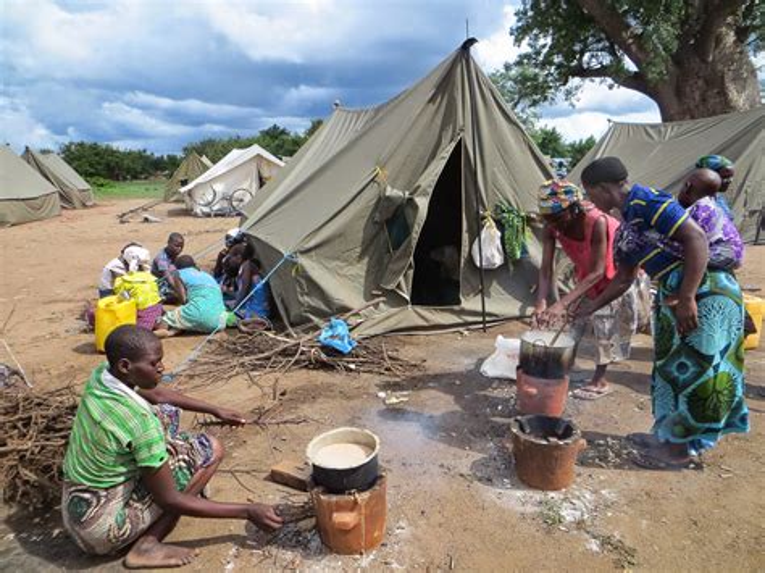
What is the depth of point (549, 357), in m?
3.014
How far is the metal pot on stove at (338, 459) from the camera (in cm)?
220.7
